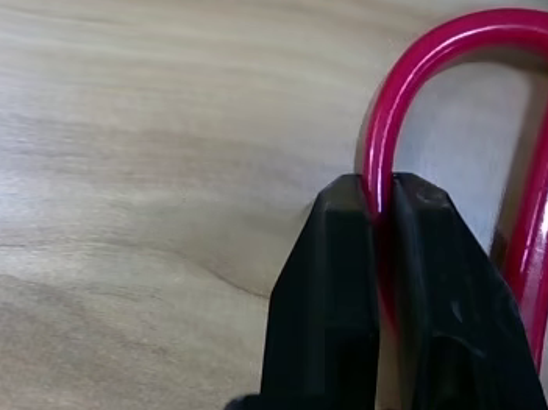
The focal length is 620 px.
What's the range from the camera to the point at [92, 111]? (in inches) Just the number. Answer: 5.1
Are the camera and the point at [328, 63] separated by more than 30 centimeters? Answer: Nope.
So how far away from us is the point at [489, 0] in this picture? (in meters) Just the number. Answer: 0.125
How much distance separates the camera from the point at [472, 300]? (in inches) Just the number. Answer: 3.2
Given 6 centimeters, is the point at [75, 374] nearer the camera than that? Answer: Nope.
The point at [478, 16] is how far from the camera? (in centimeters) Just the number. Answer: 11.8
